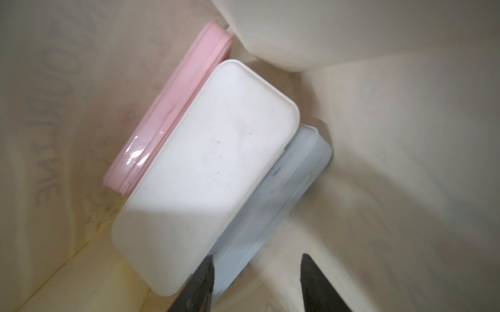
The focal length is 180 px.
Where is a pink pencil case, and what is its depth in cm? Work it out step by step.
Position in the image: (209, 50)
Opposite edges: (115, 190), (224, 29)
Apparent size = sqrt((224 - 115)^2 + (190 - 29)^2) = 194 px
Actual size ≈ 17.5 cm
Depth = focal length * actual size / apparent size = 180 * 17.5 / 194 = 16.2 cm
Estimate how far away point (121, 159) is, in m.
0.166
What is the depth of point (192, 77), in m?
0.157
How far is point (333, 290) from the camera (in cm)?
6.8
